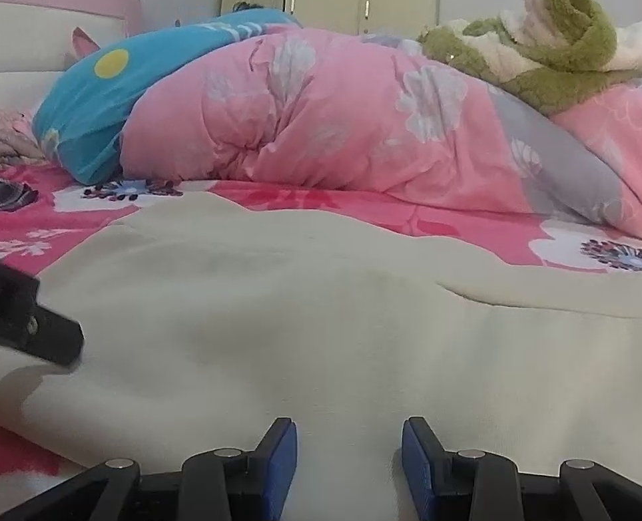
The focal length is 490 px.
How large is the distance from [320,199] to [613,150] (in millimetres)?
368

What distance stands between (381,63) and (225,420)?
1.859 ft

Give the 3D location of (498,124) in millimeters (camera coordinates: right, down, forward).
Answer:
(210, -168, 559)

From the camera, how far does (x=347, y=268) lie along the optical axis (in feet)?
0.64

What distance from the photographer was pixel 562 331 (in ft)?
0.64

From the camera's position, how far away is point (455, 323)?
0.19 meters

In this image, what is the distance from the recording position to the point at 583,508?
0.212ft

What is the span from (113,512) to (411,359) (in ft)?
0.37

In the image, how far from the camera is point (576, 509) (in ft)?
0.22

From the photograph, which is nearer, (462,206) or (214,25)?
(462,206)

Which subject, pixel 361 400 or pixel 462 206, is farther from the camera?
pixel 462 206

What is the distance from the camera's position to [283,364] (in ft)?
0.51

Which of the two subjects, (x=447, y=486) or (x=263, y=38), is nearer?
(x=447, y=486)

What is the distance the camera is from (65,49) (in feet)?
3.90

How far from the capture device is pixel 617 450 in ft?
0.46

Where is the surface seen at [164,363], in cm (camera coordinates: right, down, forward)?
(-5.3, 3.4, 15.9)

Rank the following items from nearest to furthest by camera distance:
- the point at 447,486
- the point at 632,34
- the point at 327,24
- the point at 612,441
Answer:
1. the point at 447,486
2. the point at 612,441
3. the point at 632,34
4. the point at 327,24

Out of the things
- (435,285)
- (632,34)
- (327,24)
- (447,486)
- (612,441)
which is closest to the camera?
(447,486)

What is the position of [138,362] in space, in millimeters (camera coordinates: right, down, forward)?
(-62, 33, 159)

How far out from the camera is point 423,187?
0.60 meters

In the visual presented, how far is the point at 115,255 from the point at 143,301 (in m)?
0.07

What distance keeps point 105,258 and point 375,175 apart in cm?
41.7

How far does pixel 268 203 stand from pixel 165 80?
241mm
